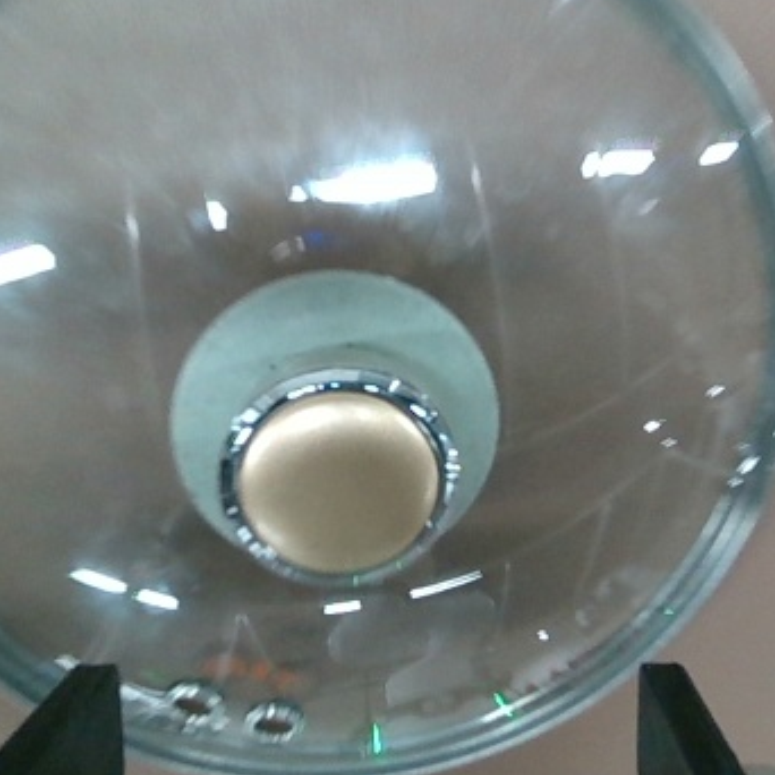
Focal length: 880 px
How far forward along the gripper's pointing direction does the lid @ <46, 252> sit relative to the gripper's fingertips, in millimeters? 48 millimeters
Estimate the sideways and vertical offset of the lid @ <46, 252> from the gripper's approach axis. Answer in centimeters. left: 8.2 centimeters, then up: 8.2 centimeters
